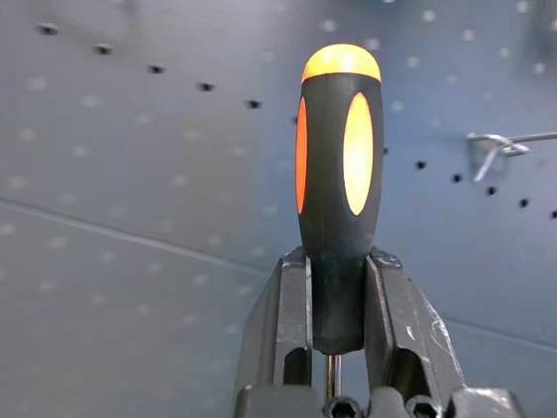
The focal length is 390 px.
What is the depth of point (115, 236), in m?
0.204
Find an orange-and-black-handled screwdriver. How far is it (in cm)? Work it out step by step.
Location: (341, 119)
Edge pixels: (339, 45), (339, 354)
Apparent span = 354 - 45 = 309 px
Real span: about 8.7 cm
Distance = focal length * real span / apparent span = 390 * 8.7 / 309 = 11.0 cm
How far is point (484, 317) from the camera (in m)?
0.257
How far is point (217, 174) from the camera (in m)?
0.209
